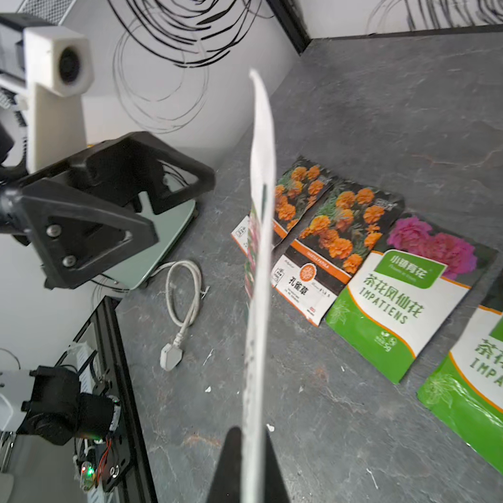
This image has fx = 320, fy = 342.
Relative to the camera, the flower-field packet at (419, 272) sits at a depth of 32.6 cm.
In reality, the flower-field packet at (419, 272) is 9.8 cm wide.
A ruler laid along the flower-field packet at (419, 272) would read about 14.6 cm.
